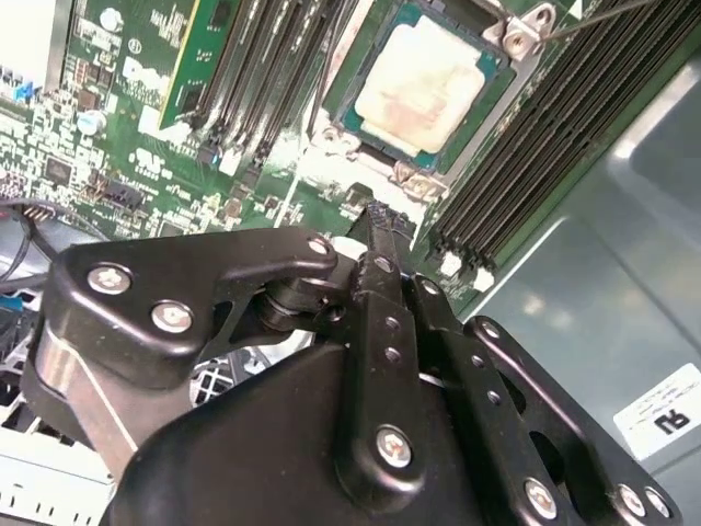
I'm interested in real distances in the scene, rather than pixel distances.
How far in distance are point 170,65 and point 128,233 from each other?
0.091m

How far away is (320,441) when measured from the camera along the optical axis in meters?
0.065

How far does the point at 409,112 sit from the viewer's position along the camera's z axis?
181 mm

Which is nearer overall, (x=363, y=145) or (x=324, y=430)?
(x=324, y=430)

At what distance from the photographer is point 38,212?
216 millimetres

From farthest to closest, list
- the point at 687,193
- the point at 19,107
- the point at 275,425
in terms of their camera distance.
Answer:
the point at 19,107 > the point at 687,193 > the point at 275,425

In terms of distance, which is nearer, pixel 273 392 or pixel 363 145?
pixel 273 392

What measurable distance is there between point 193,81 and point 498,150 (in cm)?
13.2

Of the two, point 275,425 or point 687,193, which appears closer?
point 275,425

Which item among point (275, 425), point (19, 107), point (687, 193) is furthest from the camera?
point (19, 107)

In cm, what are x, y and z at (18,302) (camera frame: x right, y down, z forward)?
(-18.4, 2.3, 24.0)

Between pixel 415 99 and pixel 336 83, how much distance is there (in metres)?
0.033

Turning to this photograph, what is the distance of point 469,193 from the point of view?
0.207 meters

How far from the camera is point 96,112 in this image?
0.191 m

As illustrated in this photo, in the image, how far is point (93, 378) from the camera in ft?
0.211

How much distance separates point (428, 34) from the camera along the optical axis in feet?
0.544

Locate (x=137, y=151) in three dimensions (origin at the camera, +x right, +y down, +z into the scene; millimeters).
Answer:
(-98, -51, 201)

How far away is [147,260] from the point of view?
0.078 m

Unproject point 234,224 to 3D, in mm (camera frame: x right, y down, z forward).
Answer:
(-58, -19, 222)

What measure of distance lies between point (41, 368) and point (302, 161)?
14.9 cm

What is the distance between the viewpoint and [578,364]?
0.547 feet

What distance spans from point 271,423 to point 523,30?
0.566ft

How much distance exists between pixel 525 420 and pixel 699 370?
0.069m
